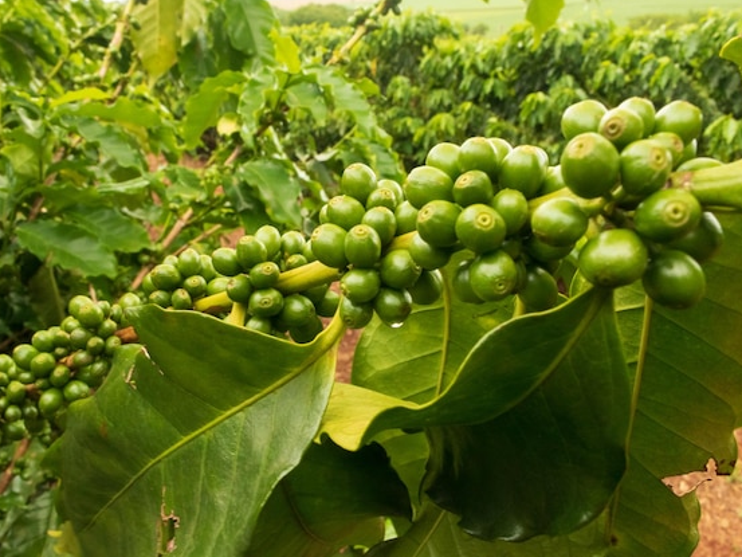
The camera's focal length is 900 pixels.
Query: How much more distant from the viewpoint is the large glossy green leaf located at (517,423) than the green coffee cherry located at (589,165)? Report lengths in cm.
Result: about 4.1 centimetres
Query: What's the straight distance from the cluster of green coffee cherries located at (569,207) over to the green coffee cherry located at (589,165)? Report lengths in cm.
Result: about 1.2 centimetres
Query: Along the optical axis, what's the offset from the cluster of green coffee cherries located at (569,207) to the leaf midrib located at (224,416)? Report lengths in cm.
Result: about 4.8 centimetres
